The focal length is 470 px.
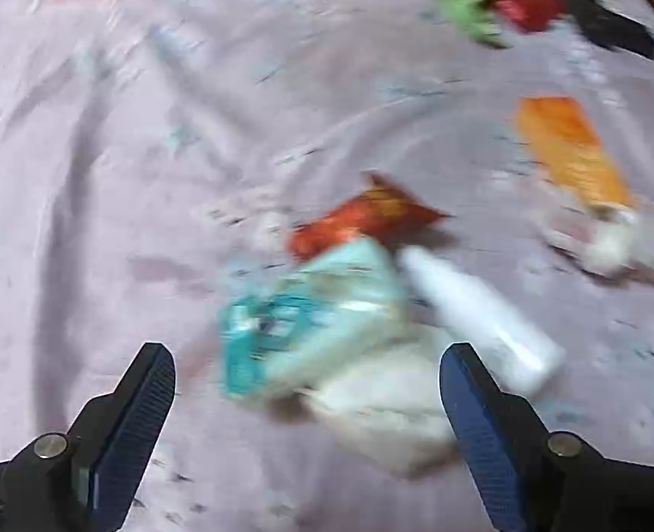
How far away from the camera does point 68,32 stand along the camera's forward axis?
319 mm

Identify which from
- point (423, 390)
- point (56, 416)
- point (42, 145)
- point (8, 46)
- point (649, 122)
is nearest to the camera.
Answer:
point (423, 390)

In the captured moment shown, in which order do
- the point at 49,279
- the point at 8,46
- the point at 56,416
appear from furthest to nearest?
the point at 8,46, the point at 49,279, the point at 56,416

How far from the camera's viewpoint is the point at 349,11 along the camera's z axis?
0.357 meters

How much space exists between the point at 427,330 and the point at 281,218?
9.8cm

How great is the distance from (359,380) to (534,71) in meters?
0.318

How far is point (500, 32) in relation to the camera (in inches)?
14.49

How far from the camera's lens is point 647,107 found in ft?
1.151

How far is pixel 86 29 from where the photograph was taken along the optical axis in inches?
12.67

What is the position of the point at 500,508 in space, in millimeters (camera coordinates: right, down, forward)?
(33, 46, 75)

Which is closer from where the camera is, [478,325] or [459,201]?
[478,325]

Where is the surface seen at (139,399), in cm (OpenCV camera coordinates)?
(-3.9, 2.9, 9.1)

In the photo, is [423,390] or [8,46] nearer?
[423,390]

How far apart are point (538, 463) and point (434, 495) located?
13.4 cm

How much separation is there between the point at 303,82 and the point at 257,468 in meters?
0.246

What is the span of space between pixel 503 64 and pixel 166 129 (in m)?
0.274

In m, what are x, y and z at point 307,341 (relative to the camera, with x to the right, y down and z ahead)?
(-0.007, 0.028, 0.171)

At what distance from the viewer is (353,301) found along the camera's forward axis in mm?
169

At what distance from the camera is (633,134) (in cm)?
32.0

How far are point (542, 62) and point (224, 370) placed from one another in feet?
1.179

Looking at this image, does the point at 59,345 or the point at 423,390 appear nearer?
the point at 423,390

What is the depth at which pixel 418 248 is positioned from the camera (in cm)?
23.4

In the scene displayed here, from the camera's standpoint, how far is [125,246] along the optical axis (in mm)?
231
